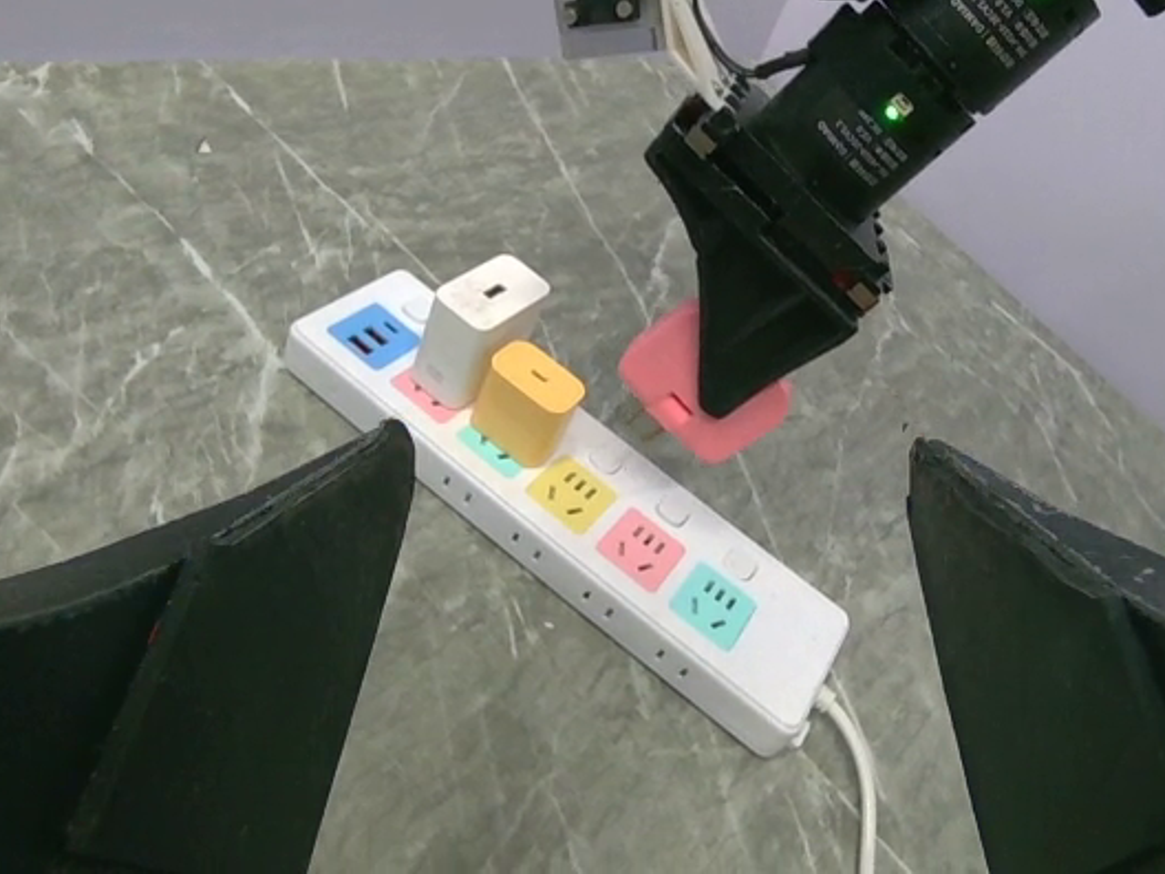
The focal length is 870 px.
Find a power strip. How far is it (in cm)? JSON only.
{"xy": [634, 552], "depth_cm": 39.9}
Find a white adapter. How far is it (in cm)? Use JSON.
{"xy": [486, 310], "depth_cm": 38.9}
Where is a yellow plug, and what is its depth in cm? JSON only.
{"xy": [530, 393], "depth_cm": 38.4}
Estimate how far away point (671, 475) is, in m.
0.484
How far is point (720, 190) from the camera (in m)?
0.299
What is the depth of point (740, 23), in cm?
92.7
